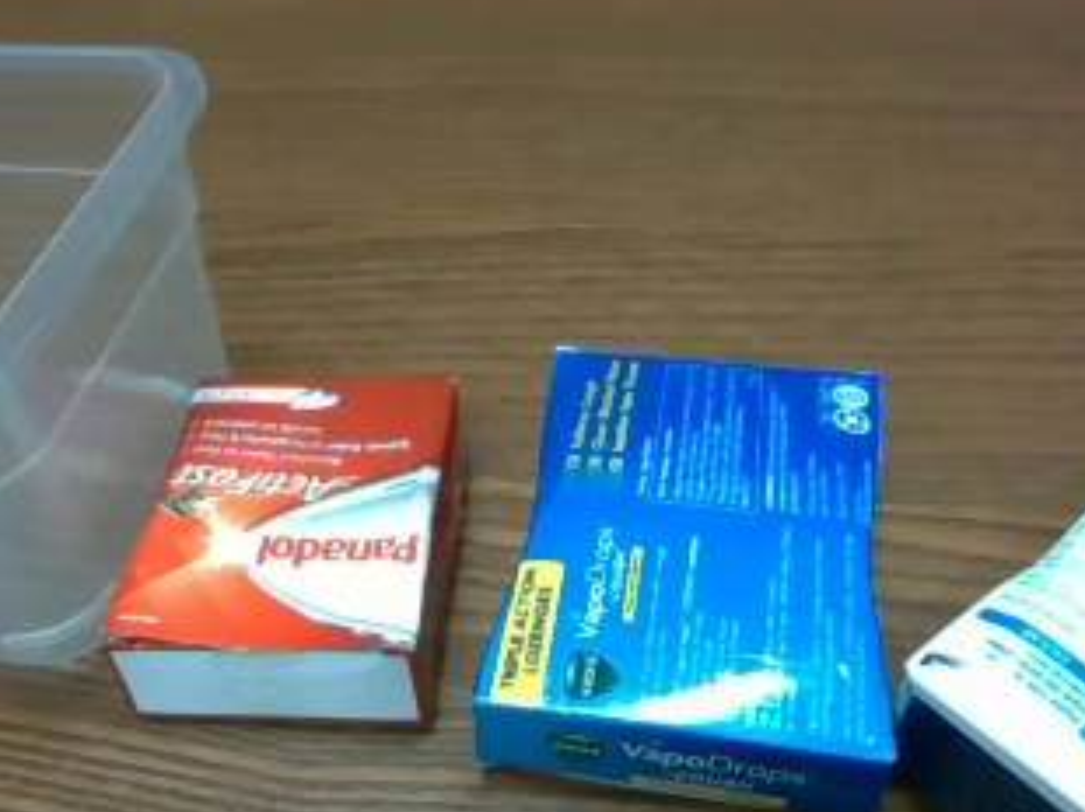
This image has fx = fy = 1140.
Operator: For someone facing the lens head-on, which arm, left or right, could reach the red box located at (285, 589) without crossing their body?
Robot: Right
Operator: If you cut the photo in half but wanted to keep the red box located at (285, 589), which half would you throw away, right or left?
Robot: Right
